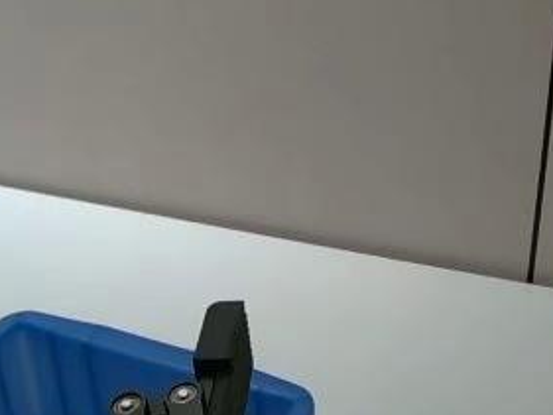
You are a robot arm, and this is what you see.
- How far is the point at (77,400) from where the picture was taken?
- The camera sees the point at (77,400) at a depth of 44.0 centimeters.
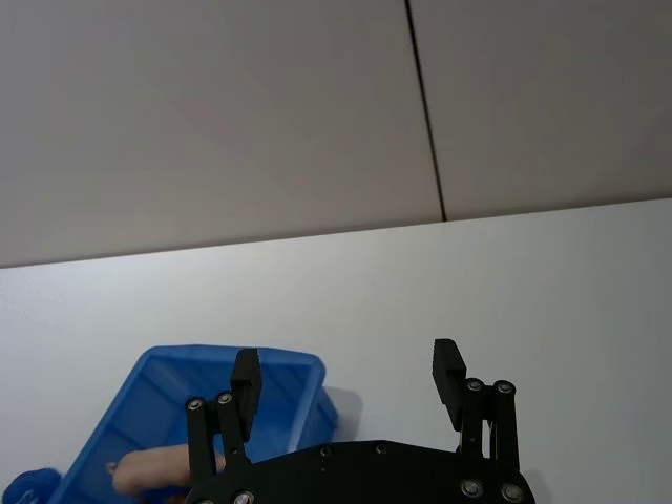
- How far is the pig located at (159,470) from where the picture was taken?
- The camera sees the pig located at (159,470) at a depth of 30.9 centimeters.
